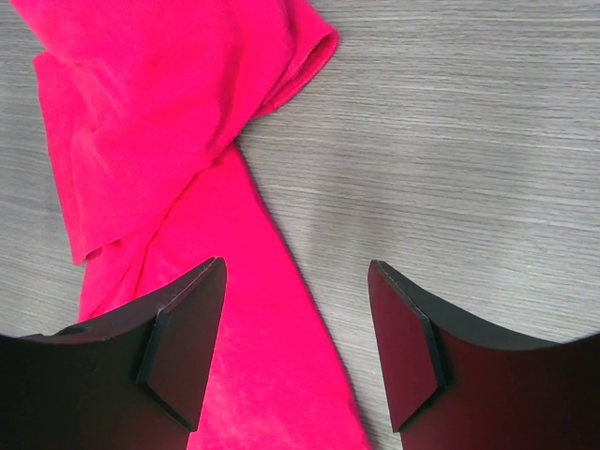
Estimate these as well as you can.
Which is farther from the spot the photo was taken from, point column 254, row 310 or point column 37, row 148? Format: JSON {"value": "point column 37, row 148"}
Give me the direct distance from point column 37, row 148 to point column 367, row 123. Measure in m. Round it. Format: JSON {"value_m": 0.30}
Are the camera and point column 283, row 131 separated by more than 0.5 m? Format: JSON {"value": false}
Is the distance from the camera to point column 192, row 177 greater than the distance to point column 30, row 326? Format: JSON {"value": false}
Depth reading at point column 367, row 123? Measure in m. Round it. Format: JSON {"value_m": 0.25}
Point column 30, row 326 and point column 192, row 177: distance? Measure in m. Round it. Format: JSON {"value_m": 0.24}
